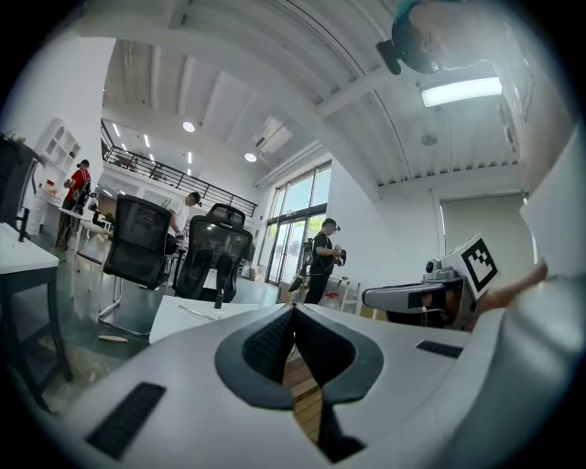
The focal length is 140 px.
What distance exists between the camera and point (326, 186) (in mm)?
4179

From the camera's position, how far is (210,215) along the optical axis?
3.275 ft

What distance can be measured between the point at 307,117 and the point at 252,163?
5515 millimetres

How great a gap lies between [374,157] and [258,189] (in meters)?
5.862

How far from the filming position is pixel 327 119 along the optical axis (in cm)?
135.2

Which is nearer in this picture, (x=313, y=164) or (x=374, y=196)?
(x=374, y=196)

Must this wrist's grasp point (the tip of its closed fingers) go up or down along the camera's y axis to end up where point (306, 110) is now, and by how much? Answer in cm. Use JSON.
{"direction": "up", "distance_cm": 139.6}

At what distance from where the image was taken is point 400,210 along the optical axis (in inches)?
82.89

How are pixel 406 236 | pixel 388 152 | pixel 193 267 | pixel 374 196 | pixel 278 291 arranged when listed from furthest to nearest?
pixel 278 291 > pixel 374 196 > pixel 406 236 > pixel 388 152 > pixel 193 267

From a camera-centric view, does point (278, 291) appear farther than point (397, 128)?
Yes

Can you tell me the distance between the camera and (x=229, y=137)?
4781mm

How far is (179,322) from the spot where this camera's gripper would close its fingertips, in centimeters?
63.7

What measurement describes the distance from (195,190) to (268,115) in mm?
4006

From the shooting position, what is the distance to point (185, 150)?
4322 mm

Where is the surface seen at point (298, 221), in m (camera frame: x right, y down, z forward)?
(0.237, -0.512, 4.811)

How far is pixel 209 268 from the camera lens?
3.141ft

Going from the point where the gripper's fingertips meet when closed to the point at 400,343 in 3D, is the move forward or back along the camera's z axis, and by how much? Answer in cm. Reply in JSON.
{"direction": "back", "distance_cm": 6.9}

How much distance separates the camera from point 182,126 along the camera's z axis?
388.3cm

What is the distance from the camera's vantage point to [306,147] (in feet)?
13.807

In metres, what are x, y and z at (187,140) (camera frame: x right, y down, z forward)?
(-4.243, -3.898, 4.204)

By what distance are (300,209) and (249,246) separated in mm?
3779

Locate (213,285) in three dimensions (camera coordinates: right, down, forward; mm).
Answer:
(-598, 383, 959)

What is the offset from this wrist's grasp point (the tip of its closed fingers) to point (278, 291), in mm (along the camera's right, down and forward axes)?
(-277, 1158, 2762)

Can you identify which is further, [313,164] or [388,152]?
[313,164]

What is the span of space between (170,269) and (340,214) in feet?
10.417

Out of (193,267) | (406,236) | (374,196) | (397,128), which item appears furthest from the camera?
(374,196)

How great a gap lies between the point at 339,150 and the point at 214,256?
1.938 meters
